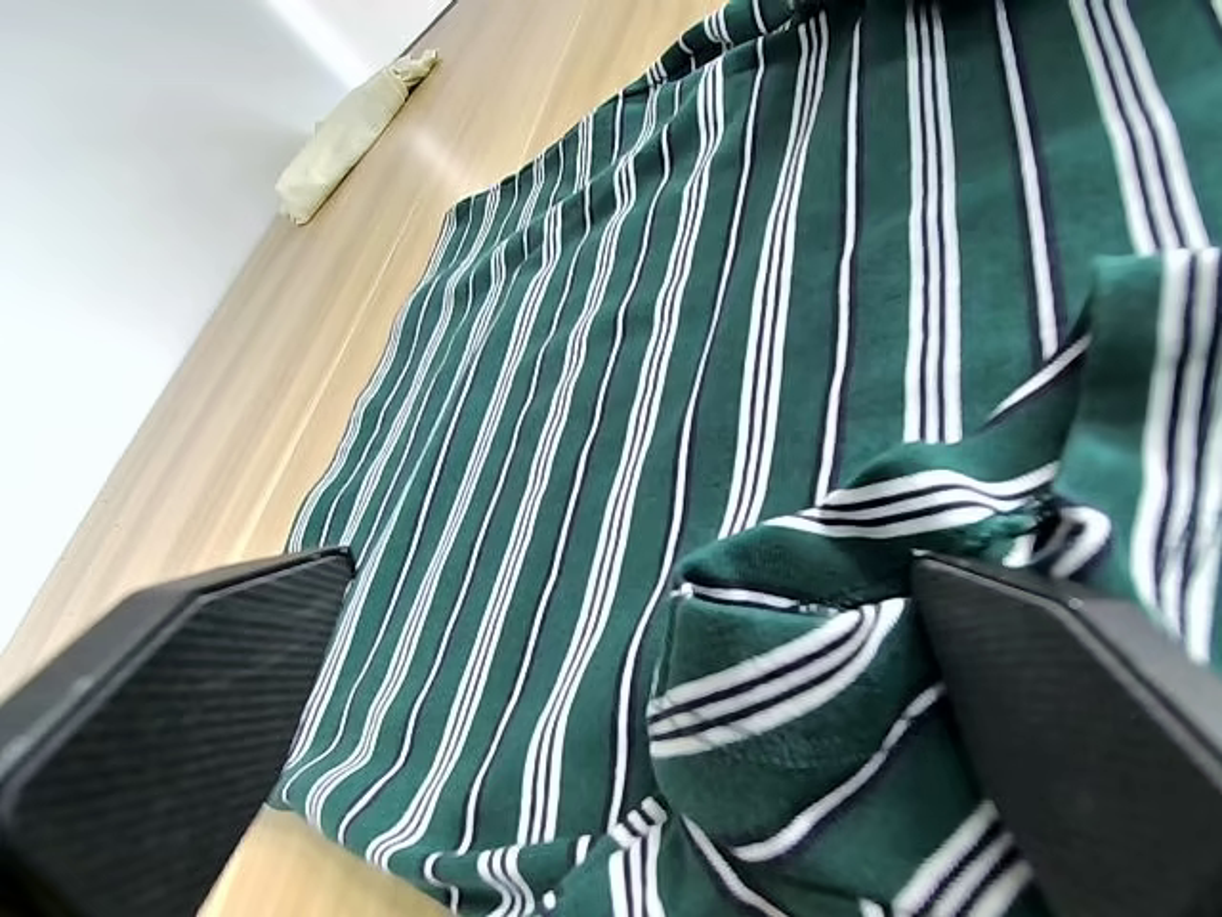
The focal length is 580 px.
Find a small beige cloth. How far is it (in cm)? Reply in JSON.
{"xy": [367, 109], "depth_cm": 58.3}
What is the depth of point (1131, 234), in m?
0.109
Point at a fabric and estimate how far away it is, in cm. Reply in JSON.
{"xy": [854, 295], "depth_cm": 14.2}
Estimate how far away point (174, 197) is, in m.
0.659
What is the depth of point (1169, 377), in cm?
9.0
